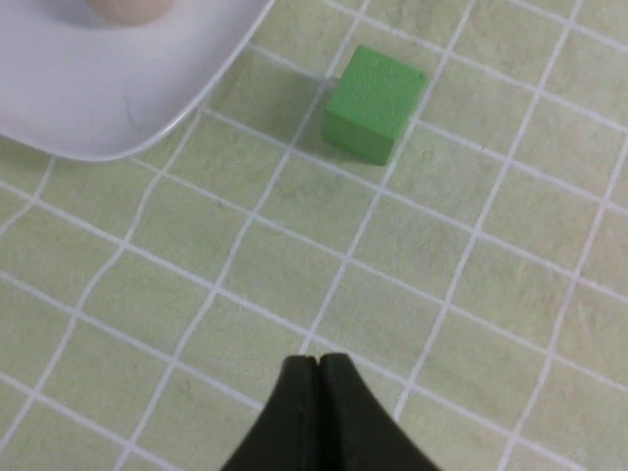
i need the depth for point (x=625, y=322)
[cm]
27.4 centimeters
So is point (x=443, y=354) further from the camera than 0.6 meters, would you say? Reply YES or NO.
NO
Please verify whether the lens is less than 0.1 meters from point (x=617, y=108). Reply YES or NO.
NO
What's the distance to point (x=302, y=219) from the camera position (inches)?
11.4 inches
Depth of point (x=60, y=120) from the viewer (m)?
0.293 meters
